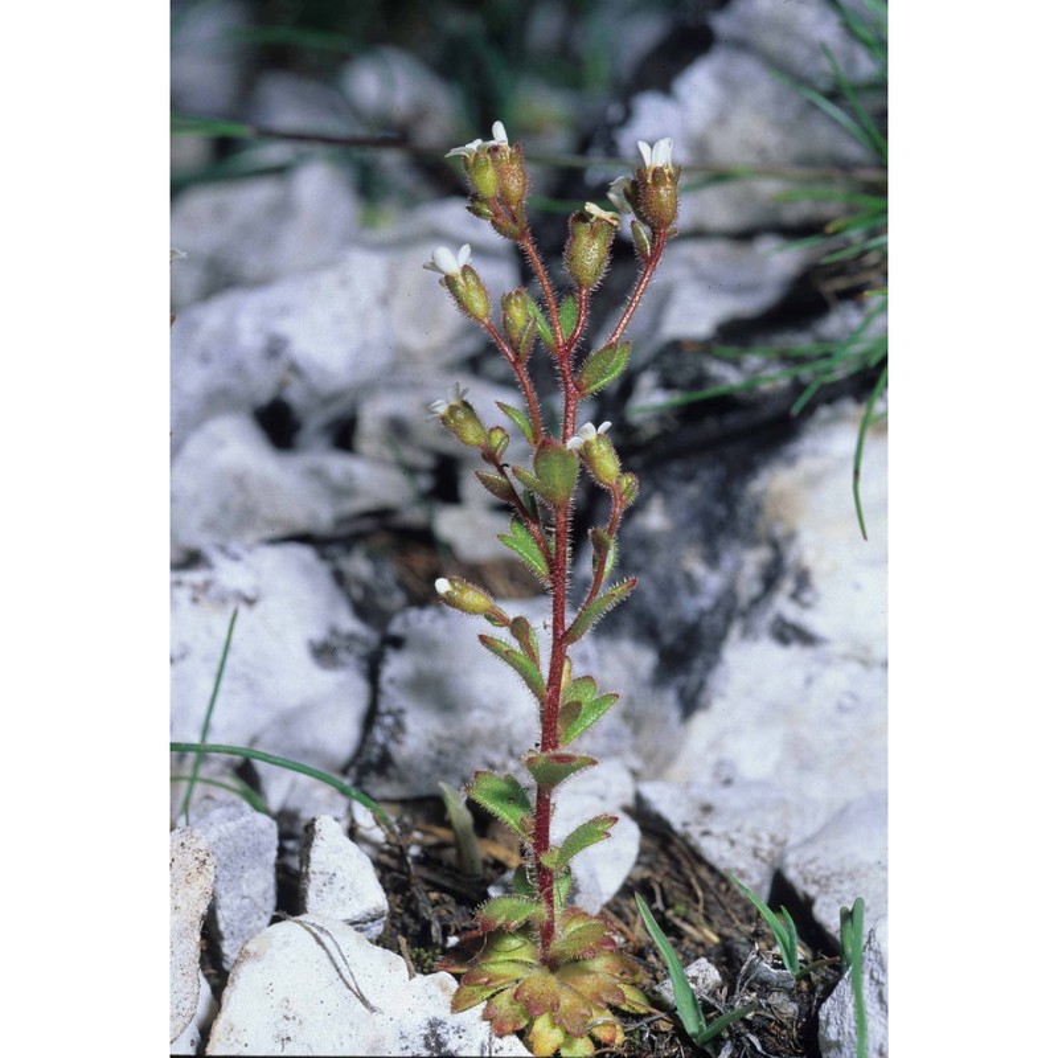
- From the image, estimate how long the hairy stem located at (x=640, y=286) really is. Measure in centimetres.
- 1.1 cm
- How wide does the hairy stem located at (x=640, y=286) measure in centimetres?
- 0.1 cm
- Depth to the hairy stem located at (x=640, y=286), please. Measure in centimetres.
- 16.9 cm
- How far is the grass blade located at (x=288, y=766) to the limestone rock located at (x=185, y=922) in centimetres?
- 1.9 cm
